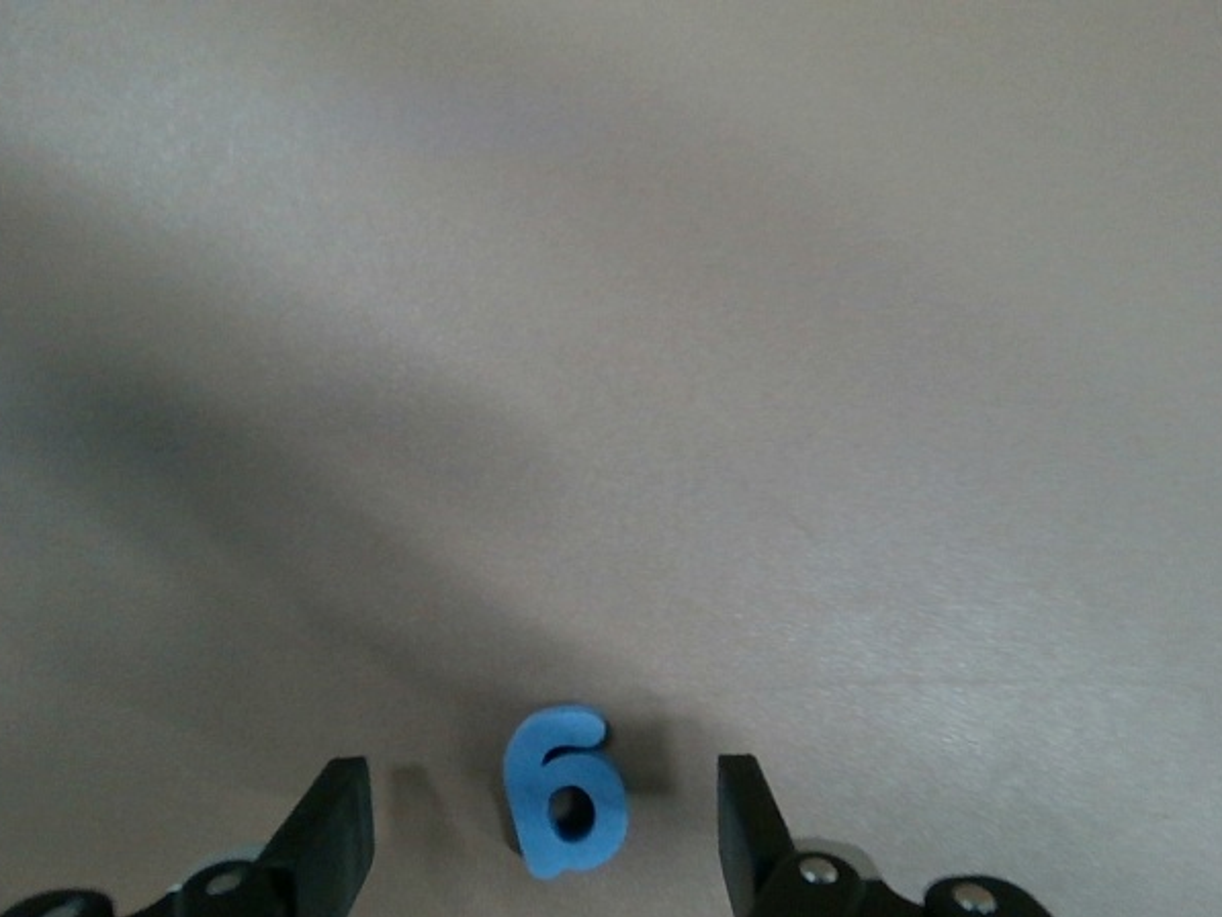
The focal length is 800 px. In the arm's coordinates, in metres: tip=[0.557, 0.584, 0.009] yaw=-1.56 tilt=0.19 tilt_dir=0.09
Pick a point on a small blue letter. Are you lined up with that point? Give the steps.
Small blue letter: pixel (565, 789)
Going straight down, the gripper lands at: (544, 780)
Error right in the image ≈ 0.004 m
Error up in the image ≈ -0.003 m
Image right, in the arm's axes = (cos(yaw), sin(yaw)) = (cos(-1.56), sin(-1.56)) = (0.011, -1.000)
Image up, in the arm's axes = (-sin(yaw), cos(yaw)) = (1.000, 0.011)
Move = error right * image right + error up * image up = 0.004 * (0.011, -1.000) + (-0.003) * (1.000, 0.011) = (-0.003, -0.004) m
New position = tip + move = (0.557, 0.584) + (-0.003, -0.004) = (0.554, 0.580) m
Distance to move = sqrt((-0.003)^2 + (-0.004)^2) = 0.005 m
Lined up (within 0.02 m)? 0.005 < 0.02, so yes
